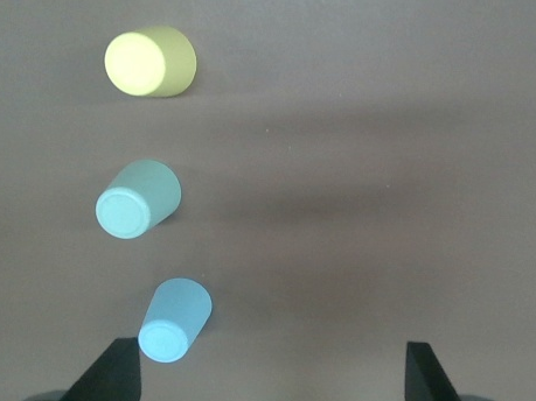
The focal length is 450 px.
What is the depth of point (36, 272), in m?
0.570
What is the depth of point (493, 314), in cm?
58.3
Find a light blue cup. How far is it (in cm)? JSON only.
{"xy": [144, 194], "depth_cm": 45.9}
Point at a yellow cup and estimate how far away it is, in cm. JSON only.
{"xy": [148, 62], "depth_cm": 41.2}
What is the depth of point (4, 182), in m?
0.533
